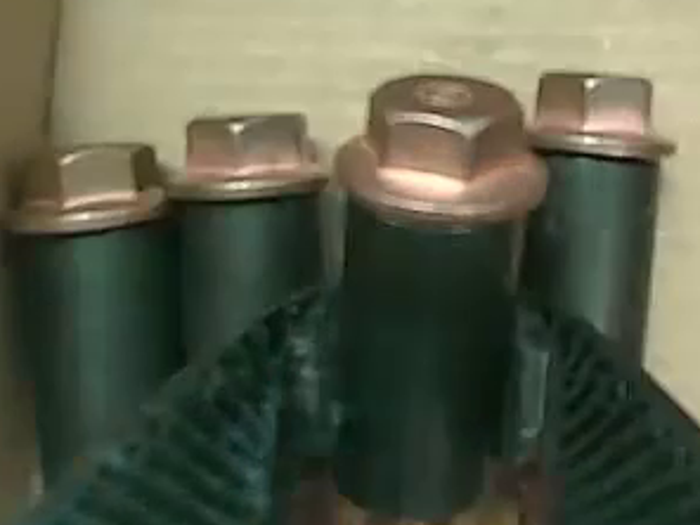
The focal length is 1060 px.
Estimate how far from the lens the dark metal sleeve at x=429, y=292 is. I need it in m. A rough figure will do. About 0.11 m.
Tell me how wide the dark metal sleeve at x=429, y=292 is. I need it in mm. About 17 mm.
